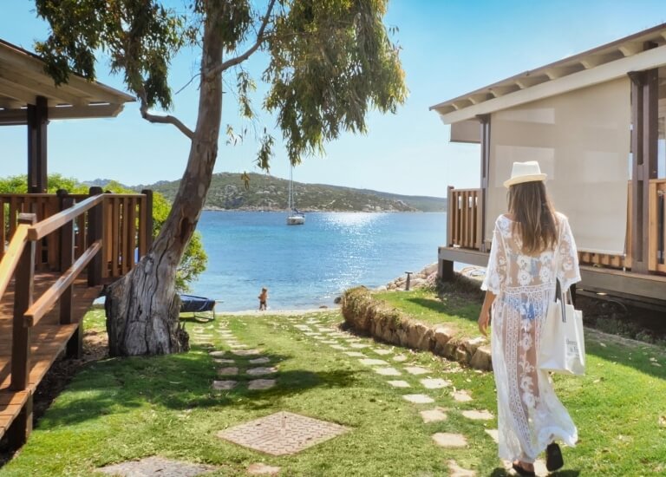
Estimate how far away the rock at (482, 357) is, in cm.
628.1
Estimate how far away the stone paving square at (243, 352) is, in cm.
813.7
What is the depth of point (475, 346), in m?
6.605
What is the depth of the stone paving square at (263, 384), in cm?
594.5
